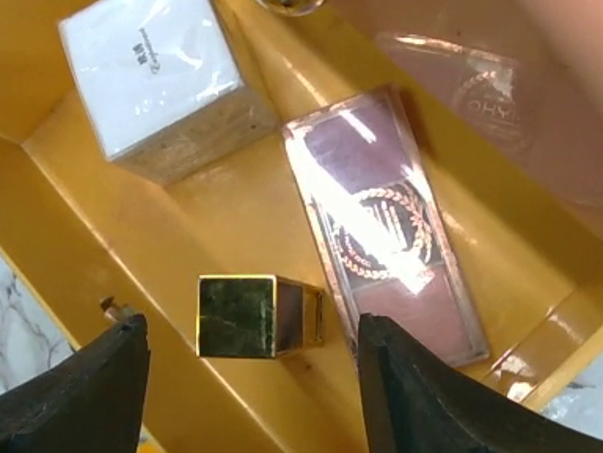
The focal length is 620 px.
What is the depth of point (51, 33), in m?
0.23
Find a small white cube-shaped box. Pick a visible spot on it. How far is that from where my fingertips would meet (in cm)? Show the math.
Where the fingertips would meet: at (255, 330), depth ≈ 14.9 cm
Small white cube-shaped box: at (171, 103), depth ≈ 20.7 cm
Ahead = object depth - fingertip depth = 20.7 - 14.9 = 5.8 cm
Right of the fingertips ≈ -3.0 cm
Down from the fingertips ≈ -6.9 cm
Distance = √(ahead² + right² + down²) = √(5.8² + (-3.0)² + (-6.9)²) = 9.5 cm
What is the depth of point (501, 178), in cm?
22.2
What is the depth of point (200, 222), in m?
0.25
